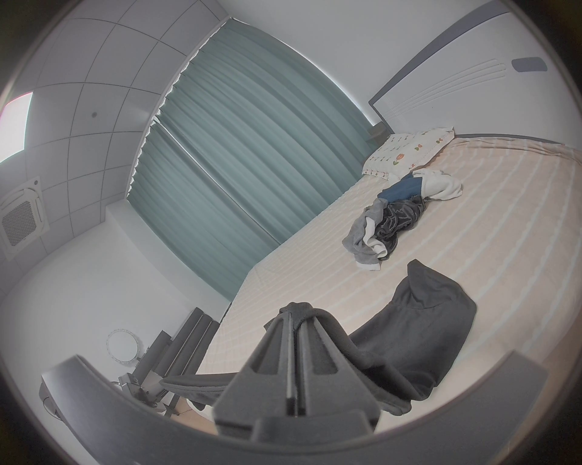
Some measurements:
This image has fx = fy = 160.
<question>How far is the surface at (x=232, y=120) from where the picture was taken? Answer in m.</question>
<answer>It's 1.451 m away.</answer>
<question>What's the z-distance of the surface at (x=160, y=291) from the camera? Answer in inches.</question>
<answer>It's roughly 78.8 in from the lens.</answer>
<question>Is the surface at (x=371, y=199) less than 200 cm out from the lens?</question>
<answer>yes</answer>
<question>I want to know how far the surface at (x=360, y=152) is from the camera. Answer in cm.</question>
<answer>Close to 146.6 cm.</answer>
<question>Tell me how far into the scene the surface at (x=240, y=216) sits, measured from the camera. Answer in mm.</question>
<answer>Close to 1938 mm.</answer>
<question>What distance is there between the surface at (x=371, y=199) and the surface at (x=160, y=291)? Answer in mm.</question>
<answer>Roughly 3062 mm.</answer>
